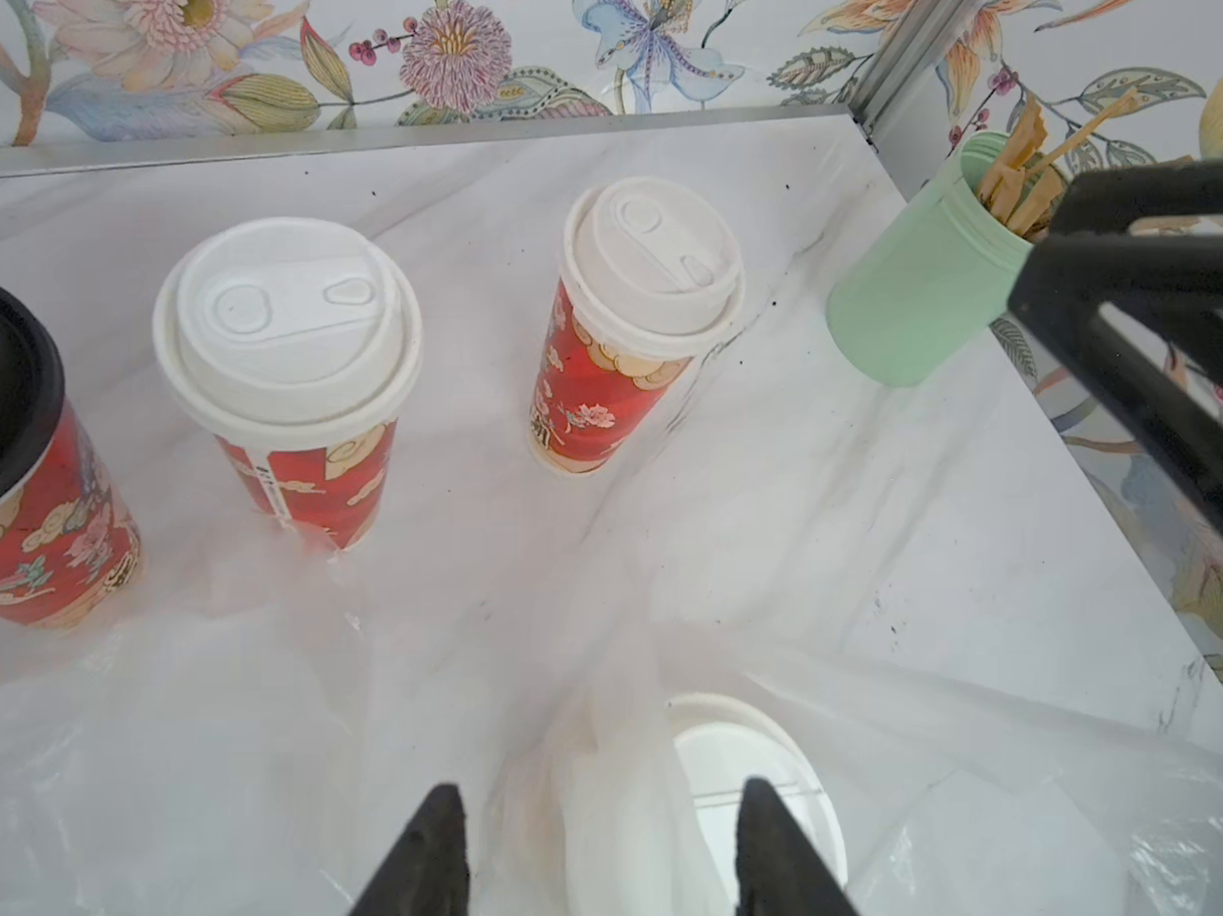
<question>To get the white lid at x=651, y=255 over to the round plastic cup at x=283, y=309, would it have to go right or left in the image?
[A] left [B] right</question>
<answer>[A] left</answer>
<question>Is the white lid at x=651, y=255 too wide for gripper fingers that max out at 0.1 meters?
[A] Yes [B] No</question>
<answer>[B] No</answer>
